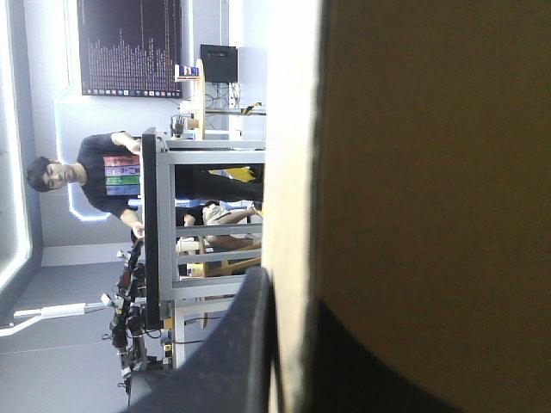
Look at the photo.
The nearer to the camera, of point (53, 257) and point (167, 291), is point (167, 291).
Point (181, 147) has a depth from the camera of 7.8 ft.
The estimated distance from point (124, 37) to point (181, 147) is 11.7 ft.
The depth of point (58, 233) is 18.2 ft.
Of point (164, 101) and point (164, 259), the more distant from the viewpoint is point (164, 101).
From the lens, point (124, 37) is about 17.3 ft away.
